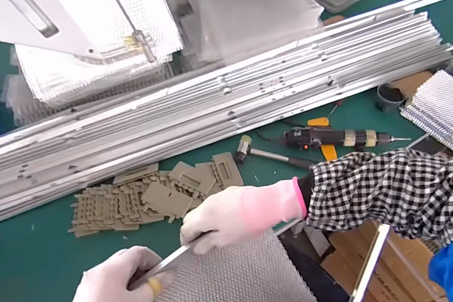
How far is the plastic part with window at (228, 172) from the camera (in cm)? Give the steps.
Edges: (220, 154), (233, 186)
Real size across the line of sight ≈ 7.3 cm
Size in pixels = √((233 − 220)² + (186 − 154)²) = 35 px
Focal length ≈ 280 px
Depth = focal length × real size / size in pixels = 280 × 7.3 / 35 = 58.4 cm
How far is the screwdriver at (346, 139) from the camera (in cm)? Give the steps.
Edges: (283, 137), (410, 139)
Real size across the line of sight ≈ 27.8 cm
Size in pixels = √((410 − 283)² + (139 − 137)²) = 127 px
Depth = focal length × real size / size in pixels = 280 × 27.8 / 127 = 61.3 cm
